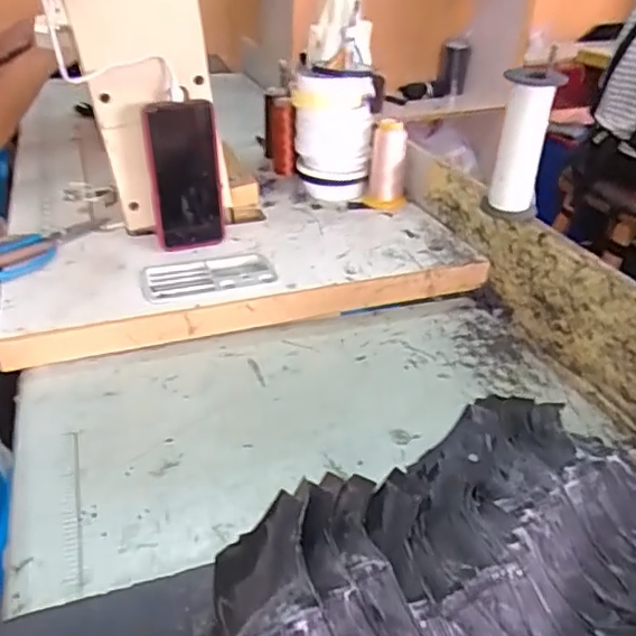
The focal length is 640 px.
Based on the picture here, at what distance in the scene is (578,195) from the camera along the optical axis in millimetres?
1816

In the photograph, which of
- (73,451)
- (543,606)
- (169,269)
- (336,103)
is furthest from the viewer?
(336,103)

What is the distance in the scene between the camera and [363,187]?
2.962 ft

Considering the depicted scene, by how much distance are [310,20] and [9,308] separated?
1.315 m

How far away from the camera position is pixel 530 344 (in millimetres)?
691

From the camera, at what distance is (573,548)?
0.404 m

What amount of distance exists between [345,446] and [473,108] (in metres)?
1.959

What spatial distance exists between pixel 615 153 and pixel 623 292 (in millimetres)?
1350

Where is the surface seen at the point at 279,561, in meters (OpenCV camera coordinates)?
(-0.022, 0.140, 0.365)

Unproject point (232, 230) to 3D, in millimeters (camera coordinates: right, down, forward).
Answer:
(-110, -113, 814)

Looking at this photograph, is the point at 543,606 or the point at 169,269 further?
the point at 169,269

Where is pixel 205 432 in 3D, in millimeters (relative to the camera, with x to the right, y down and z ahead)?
(-97, 99, 549)

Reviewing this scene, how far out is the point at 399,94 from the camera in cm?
217.0

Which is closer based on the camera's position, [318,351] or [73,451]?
[73,451]

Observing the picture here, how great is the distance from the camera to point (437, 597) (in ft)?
1.082

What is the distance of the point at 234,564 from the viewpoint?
1.277ft

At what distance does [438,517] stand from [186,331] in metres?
0.354

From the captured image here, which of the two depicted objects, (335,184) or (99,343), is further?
(335,184)

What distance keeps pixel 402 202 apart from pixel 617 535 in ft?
1.915

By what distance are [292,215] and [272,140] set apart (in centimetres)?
15.7

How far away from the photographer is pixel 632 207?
1.684 meters

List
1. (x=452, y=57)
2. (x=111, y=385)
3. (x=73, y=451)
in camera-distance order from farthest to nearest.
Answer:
(x=452, y=57) → (x=111, y=385) → (x=73, y=451)

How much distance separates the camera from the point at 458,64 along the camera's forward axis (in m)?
2.139
